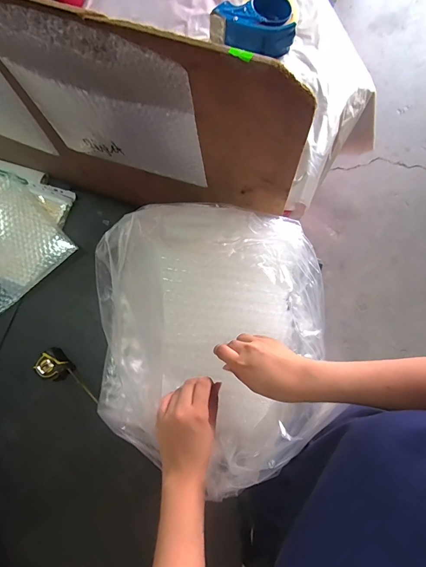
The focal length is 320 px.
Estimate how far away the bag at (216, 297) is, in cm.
44.0
